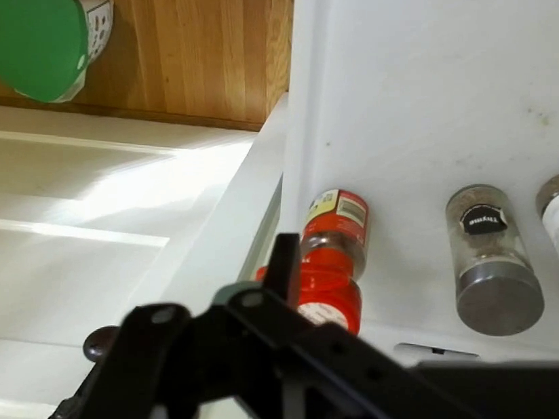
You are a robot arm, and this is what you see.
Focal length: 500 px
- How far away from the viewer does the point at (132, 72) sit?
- Its depth is about 140.6 cm.
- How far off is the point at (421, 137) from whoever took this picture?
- Around 30.7 cm.
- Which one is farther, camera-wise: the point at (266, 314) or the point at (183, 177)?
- The more distant is the point at (183, 177).
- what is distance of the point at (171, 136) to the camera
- Roughly 136.9 cm.
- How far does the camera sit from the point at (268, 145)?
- It's about 104.1 cm away.
